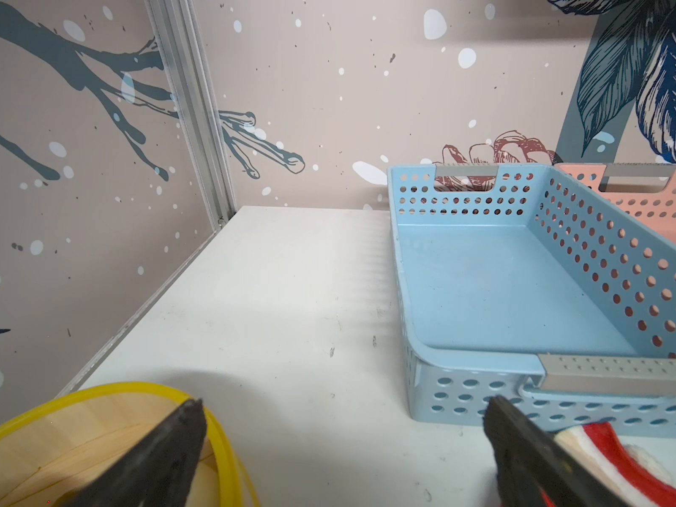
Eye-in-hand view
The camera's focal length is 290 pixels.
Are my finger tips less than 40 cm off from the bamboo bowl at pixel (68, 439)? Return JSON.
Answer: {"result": true}
